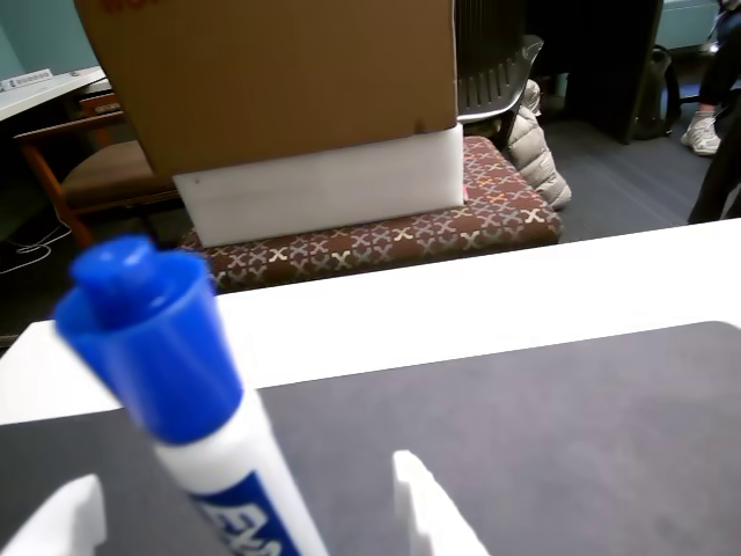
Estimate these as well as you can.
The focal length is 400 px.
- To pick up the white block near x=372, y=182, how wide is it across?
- Approx. 10.9 cm
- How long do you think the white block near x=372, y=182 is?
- Approx. 39.4 cm
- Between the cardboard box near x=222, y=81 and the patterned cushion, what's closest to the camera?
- The cardboard box
